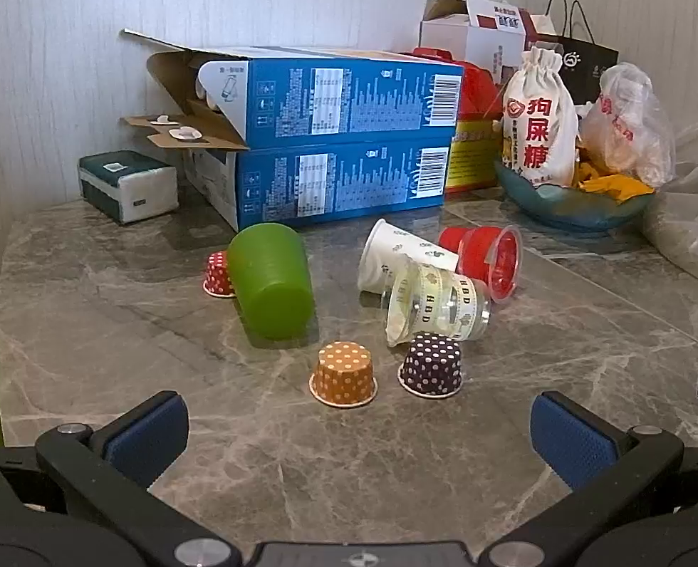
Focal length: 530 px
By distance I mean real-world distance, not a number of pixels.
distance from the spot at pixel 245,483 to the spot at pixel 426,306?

0.185 meters

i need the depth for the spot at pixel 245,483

0.296 meters

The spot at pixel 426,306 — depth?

0.395 meters

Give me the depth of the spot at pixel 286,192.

0.611 meters

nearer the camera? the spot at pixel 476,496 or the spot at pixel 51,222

the spot at pixel 476,496

